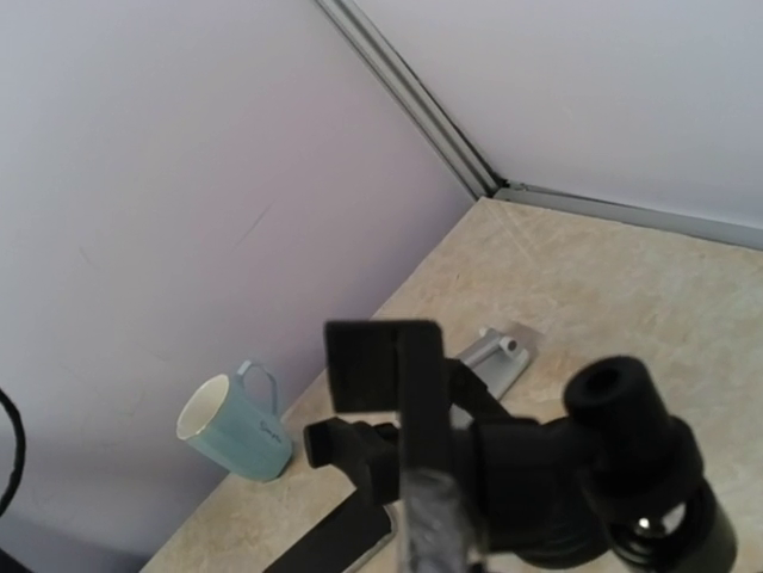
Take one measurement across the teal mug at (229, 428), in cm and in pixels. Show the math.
True size ≈ 11.8 cm
Edges: (207, 381), (254, 479)
Apparent size = √((254 - 207)² + (479 - 381)²) = 109 px
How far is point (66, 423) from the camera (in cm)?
66.9
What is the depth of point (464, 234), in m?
0.740
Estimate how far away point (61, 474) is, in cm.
67.9
